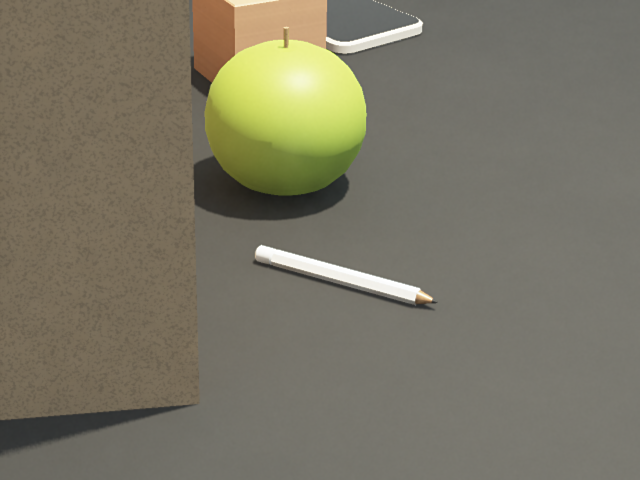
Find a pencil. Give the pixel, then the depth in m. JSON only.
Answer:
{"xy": [342, 276], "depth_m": 0.657}

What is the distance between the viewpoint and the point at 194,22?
87.0 centimetres

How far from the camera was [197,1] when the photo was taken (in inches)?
33.84

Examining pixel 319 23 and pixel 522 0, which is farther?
pixel 522 0

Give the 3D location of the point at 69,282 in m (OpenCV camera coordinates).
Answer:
(-0.092, 0.016, 0.542)

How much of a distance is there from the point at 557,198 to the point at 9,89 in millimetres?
328

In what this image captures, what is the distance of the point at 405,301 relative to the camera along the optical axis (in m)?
0.646

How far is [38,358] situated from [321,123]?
0.203m

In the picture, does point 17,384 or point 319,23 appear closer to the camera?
point 17,384

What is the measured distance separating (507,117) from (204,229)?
0.212 m

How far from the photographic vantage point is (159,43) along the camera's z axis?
1.657 feet

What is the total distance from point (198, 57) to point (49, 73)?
0.377 m

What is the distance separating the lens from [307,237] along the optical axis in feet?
2.297

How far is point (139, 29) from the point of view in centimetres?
50.2

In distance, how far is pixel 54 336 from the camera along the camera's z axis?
1.811ft

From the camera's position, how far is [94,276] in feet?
1.782

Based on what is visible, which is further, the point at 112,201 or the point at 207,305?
the point at 207,305

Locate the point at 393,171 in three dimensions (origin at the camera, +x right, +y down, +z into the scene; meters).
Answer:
(0.038, -0.035, 0.766)
